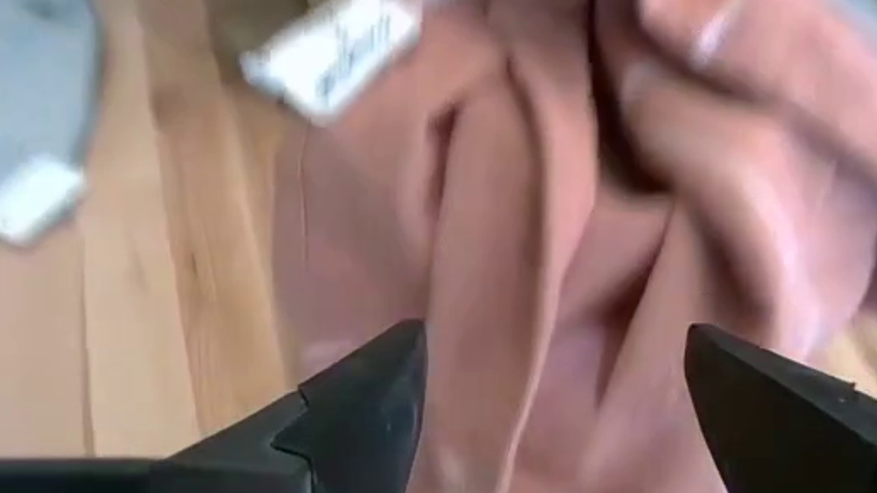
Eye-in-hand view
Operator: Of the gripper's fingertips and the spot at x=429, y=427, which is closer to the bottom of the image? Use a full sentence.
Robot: The spot at x=429, y=427 is closer to the bottom edge than the gripper's fingertips.
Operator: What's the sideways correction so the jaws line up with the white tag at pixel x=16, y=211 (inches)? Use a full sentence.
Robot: Compared with the fingertips, the white tag at pixel x=16, y=211 sits off to the side by 11 inches to the left.
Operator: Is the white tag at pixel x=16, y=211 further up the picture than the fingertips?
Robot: Yes.
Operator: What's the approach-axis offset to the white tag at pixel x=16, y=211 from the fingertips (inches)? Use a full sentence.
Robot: Along the tool axis, the white tag at pixel x=16, y=211 sits beyond the tool tip by 7 inches.
